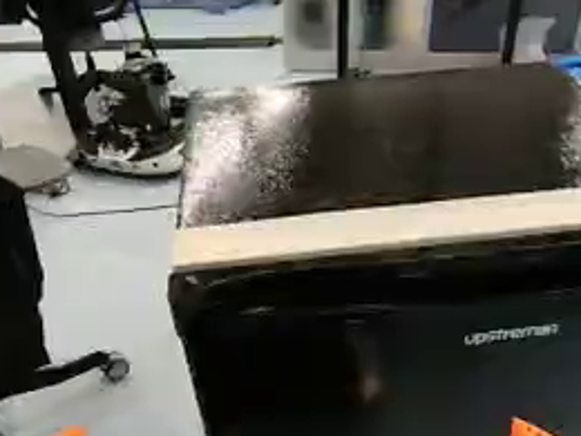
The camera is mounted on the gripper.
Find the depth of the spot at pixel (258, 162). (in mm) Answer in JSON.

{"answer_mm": 491}

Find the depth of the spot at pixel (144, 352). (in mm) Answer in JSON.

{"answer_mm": 1466}

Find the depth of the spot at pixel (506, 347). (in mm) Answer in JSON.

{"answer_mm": 381}

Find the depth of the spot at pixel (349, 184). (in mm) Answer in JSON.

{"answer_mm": 447}

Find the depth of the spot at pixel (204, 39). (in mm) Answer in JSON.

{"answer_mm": 4894}

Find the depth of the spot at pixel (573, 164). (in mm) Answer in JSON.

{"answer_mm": 457}

